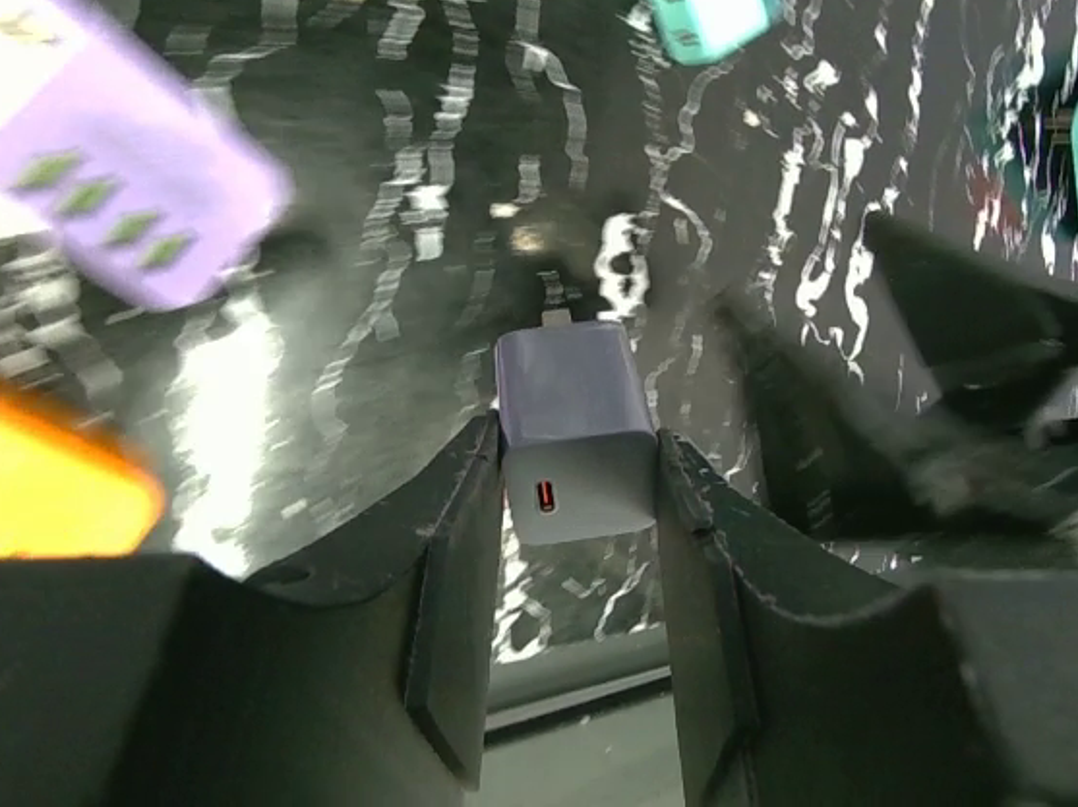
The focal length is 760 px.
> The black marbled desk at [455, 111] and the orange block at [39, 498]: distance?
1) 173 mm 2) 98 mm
1
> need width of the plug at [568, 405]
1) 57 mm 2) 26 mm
2
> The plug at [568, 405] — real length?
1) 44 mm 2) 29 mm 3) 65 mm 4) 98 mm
1
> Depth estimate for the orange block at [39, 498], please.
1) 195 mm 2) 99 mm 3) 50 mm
1
